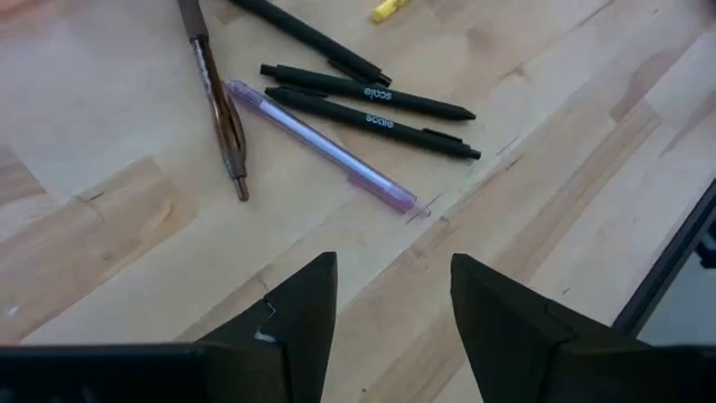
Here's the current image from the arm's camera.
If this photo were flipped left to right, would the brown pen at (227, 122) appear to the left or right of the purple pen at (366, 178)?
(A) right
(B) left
A
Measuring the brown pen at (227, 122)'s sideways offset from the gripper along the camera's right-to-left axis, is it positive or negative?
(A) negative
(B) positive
B
